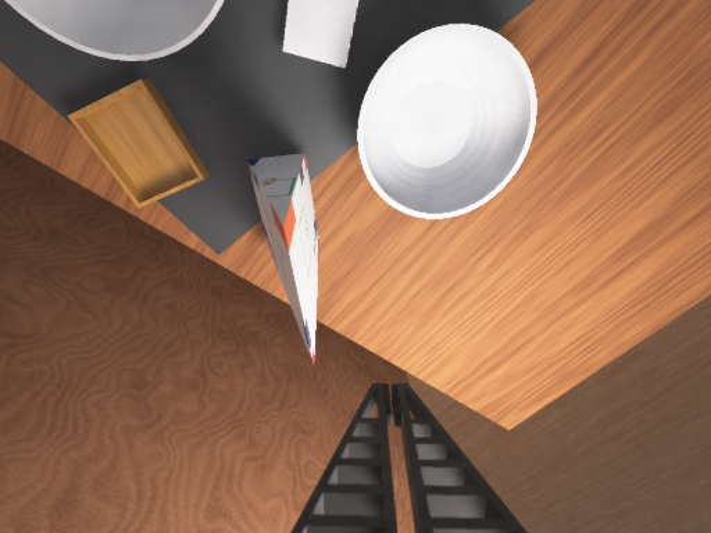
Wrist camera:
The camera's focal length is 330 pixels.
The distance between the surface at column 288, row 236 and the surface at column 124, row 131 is 7.7 in.
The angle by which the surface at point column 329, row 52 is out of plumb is 90 degrees.
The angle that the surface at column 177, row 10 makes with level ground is 48 degrees.
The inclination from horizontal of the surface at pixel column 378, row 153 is 52 degrees.
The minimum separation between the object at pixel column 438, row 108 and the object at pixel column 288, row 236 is 1.6 in.
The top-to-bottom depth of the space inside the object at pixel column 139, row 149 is 0.4 in.
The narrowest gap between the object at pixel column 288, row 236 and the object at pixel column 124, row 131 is 1.3 in.
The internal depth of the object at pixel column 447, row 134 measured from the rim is 1.5 in.
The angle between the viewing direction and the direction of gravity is 30 degrees.
